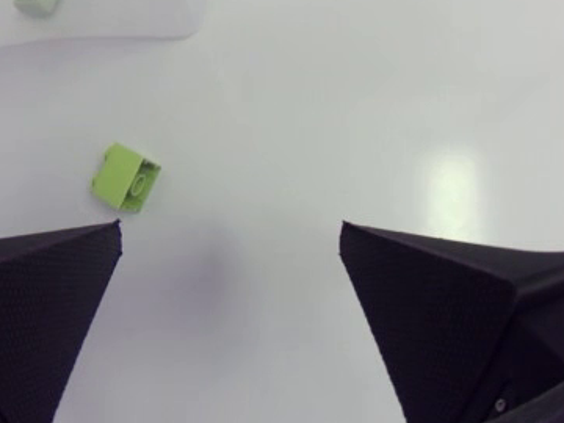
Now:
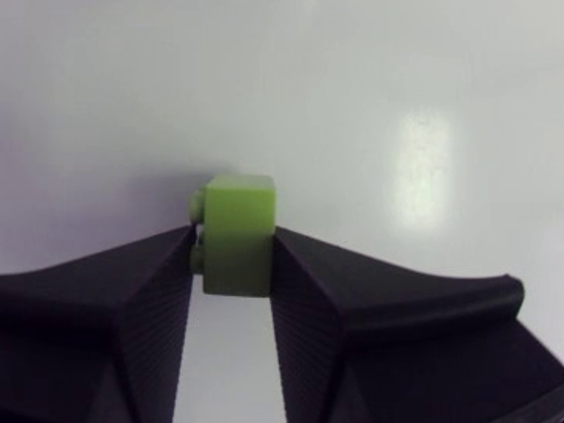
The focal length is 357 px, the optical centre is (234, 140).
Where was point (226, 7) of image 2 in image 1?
[140, 63]
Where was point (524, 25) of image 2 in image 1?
[394, 20]
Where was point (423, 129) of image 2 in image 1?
[284, 121]
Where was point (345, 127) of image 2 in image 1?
[218, 128]
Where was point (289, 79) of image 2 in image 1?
[178, 102]
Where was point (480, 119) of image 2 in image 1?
[342, 106]
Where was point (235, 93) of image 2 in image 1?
[145, 116]
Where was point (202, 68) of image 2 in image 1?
[125, 104]
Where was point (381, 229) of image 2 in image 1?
[254, 200]
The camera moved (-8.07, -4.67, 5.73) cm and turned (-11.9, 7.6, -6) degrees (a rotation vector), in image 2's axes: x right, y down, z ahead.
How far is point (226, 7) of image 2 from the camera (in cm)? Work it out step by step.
Match in image 1: (140, 63)
Lens distortion: too large to triangulate
Depth ≈ 14.6 cm
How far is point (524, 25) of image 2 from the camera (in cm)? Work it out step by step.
Match in image 1: (394, 20)
Lens distortion: too large to triangulate
Depth ≈ 15.0 cm
